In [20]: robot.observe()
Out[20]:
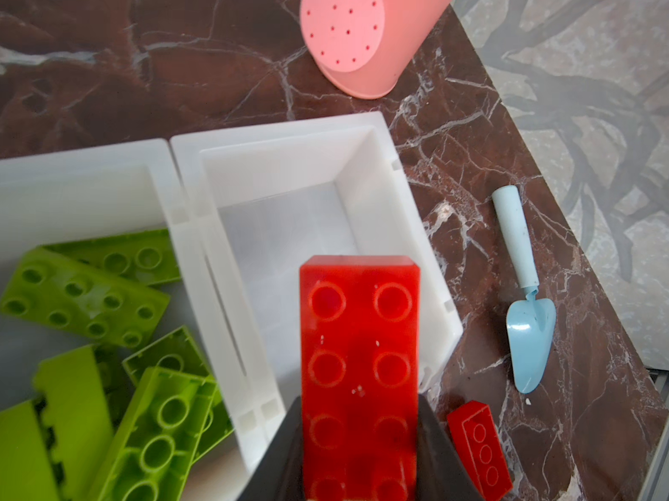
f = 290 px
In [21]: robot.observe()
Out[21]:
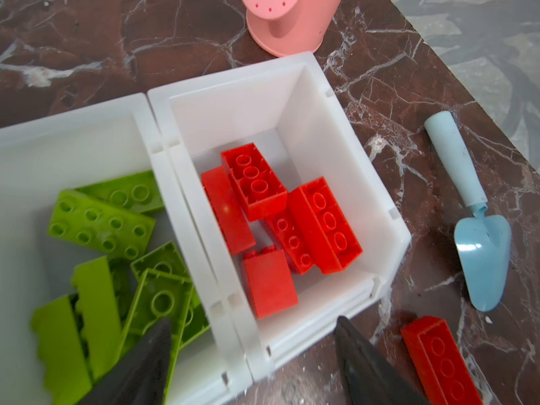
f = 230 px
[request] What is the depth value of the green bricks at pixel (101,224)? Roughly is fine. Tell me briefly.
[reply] Close to 6 in.
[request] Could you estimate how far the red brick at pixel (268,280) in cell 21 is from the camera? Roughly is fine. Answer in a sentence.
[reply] Its depth is about 6 in.
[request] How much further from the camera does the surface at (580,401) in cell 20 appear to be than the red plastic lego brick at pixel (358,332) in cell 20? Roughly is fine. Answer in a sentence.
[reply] The gap is 9 in.
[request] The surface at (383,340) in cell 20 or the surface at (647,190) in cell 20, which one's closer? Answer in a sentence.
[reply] Pretty sure it's the surface at (383,340) in cell 20.
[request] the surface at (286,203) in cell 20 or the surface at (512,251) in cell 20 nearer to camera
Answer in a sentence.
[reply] The surface at (286,203) in cell 20 is the nearer one.
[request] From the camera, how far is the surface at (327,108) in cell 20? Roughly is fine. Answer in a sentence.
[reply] It's about 10 in away.
